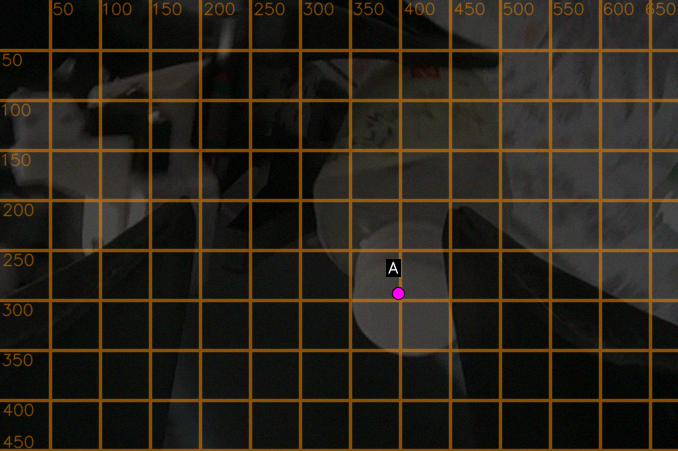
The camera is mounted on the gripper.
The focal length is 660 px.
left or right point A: Right.
